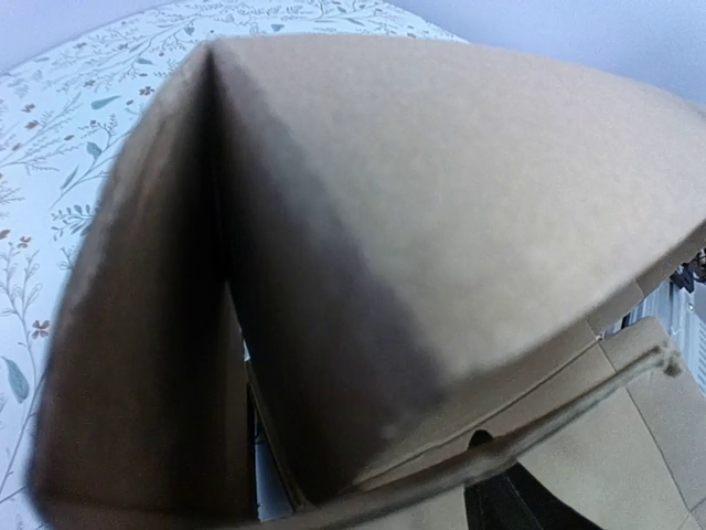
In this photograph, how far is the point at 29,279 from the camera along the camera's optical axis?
0.191 metres

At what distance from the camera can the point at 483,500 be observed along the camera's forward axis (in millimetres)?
75

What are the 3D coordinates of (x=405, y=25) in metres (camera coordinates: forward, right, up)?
(0.529, 0.090, 0.380)

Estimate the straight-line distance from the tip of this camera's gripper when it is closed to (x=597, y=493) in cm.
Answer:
21.8

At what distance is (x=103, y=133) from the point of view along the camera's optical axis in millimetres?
274

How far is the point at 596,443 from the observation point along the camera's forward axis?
20.4cm

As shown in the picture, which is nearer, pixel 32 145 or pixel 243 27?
pixel 32 145

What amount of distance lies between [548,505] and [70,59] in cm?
56.4

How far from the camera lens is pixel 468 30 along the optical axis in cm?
58.8

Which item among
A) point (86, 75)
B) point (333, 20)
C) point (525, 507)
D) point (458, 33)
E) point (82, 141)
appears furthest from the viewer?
point (458, 33)

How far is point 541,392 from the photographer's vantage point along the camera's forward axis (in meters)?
0.216

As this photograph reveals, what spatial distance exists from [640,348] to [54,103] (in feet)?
2.001

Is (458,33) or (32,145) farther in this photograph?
(458,33)

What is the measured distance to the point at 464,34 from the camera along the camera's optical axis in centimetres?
59.6

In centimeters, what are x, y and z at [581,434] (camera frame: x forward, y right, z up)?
(20.6, 15.9, -12.0)

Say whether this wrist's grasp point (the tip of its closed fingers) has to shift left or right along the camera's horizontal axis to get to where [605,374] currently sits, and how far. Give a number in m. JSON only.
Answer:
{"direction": "right", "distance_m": 0.194}

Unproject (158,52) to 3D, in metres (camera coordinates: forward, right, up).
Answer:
(0.361, -0.227, 0.245)

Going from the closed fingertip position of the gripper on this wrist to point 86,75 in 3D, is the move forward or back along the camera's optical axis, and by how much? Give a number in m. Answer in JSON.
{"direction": "forward", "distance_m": 0.226}

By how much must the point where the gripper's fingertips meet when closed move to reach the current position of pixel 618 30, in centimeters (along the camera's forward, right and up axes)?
(32.3, 42.7, 41.7)

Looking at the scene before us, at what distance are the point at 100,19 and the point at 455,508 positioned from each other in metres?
0.671

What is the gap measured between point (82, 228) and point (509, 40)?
2.244 ft

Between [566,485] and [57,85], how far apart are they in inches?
23.26

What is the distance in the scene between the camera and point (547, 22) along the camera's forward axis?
487 millimetres

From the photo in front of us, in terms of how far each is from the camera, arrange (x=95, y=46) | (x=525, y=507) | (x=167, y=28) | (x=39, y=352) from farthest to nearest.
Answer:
(x=167, y=28) → (x=95, y=46) → (x=39, y=352) → (x=525, y=507)

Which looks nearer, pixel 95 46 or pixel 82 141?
pixel 82 141

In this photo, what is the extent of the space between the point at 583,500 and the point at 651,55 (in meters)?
0.619

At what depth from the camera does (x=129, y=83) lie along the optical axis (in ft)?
1.046
